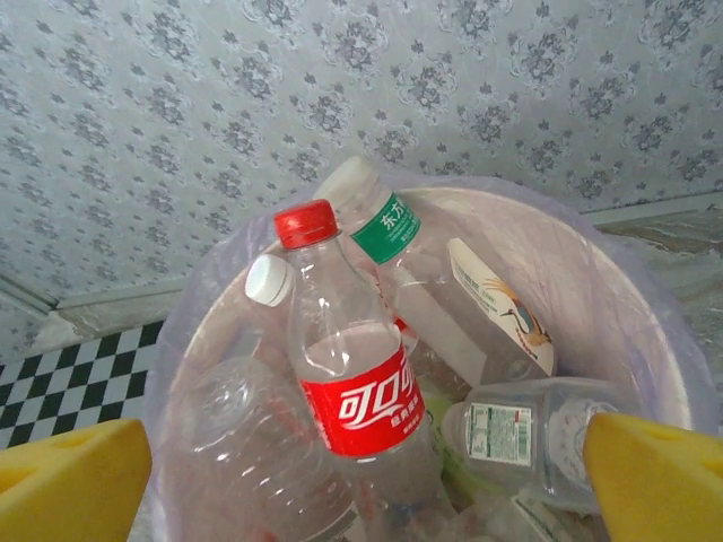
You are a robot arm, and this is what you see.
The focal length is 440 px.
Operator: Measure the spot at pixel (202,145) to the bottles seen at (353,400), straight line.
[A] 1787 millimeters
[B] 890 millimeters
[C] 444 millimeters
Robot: C
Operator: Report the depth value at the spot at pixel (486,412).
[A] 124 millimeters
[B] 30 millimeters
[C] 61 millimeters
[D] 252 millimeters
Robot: D
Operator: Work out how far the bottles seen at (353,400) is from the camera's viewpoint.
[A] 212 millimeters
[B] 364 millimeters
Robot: A
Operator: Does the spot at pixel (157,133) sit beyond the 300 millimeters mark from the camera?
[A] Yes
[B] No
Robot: A
